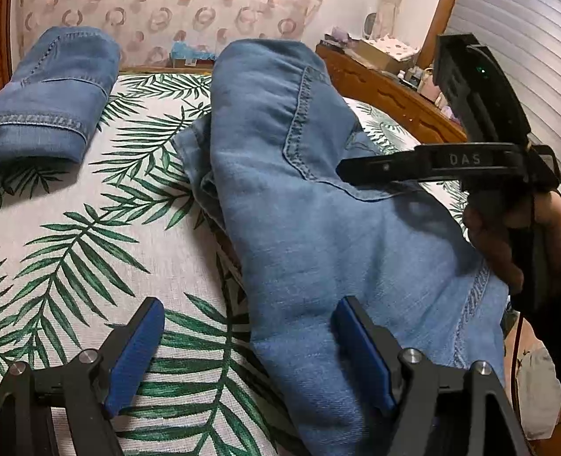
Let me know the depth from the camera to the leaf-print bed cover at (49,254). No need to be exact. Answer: around 11 centimeters
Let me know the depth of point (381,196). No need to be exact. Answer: around 16 centimeters
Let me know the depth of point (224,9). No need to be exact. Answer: around 140 centimeters
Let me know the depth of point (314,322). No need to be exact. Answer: around 10 centimeters
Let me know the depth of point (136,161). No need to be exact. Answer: around 18 centimeters
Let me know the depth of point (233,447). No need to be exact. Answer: around 8 centimeters
